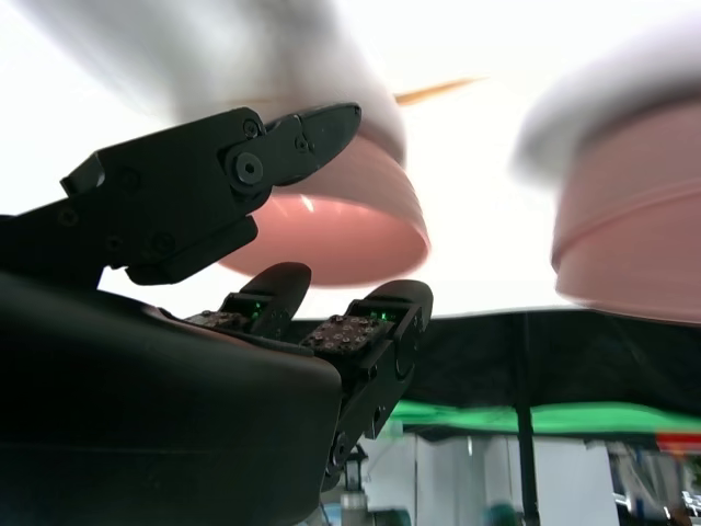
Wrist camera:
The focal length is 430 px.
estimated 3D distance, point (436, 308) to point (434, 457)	1801 millimeters.
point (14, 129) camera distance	228 millimeters.
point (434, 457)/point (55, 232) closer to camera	Point (55, 232).
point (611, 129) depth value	220 millimeters.
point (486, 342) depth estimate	944 millimeters.
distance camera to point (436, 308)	535 millimeters.
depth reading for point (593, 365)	875 millimeters.
